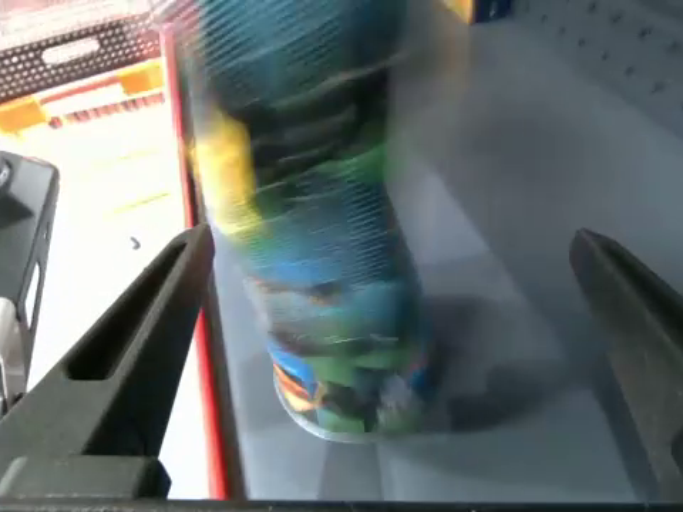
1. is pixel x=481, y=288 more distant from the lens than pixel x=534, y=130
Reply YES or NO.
NO.
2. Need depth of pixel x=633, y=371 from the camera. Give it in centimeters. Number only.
9.2
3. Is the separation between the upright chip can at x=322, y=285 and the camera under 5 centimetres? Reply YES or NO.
NO.
